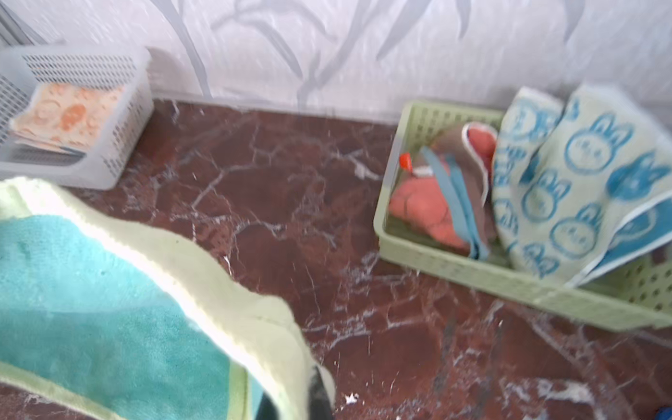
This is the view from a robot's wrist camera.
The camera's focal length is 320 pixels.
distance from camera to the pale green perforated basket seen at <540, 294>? About 0.396 meters.
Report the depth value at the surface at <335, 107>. About 0.612 meters.
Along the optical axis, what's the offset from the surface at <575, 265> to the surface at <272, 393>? About -0.356 meters.
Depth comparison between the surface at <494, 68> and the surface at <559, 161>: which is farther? The surface at <494, 68>.
